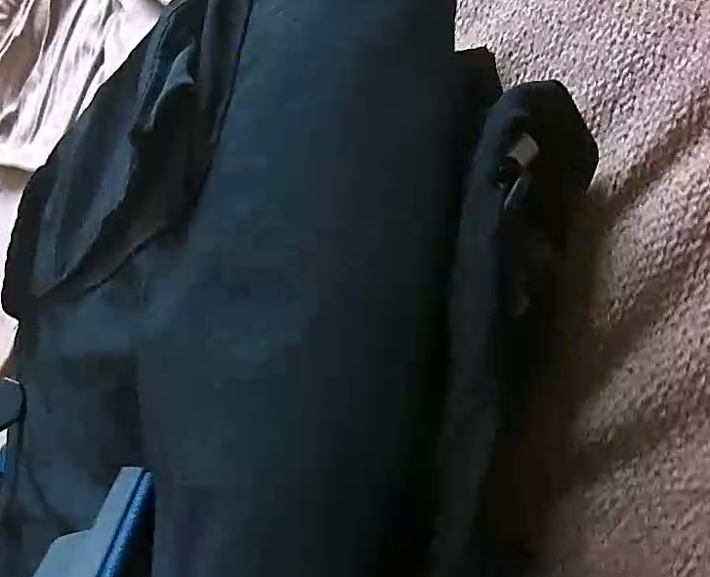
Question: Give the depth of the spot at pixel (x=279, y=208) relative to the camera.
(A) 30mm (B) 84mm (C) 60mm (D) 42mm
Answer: (B) 84mm

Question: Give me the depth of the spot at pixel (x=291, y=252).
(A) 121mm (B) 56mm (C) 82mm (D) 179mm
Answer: (C) 82mm

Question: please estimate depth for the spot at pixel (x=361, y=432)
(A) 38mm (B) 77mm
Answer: (B) 77mm

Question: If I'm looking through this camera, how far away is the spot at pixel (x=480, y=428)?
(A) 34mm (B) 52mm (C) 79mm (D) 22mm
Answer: (C) 79mm

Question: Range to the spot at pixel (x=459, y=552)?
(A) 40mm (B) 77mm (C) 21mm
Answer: (B) 77mm

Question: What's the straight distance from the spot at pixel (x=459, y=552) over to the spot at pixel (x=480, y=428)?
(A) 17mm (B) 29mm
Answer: (A) 17mm

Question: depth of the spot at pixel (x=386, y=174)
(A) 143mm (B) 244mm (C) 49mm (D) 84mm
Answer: (D) 84mm

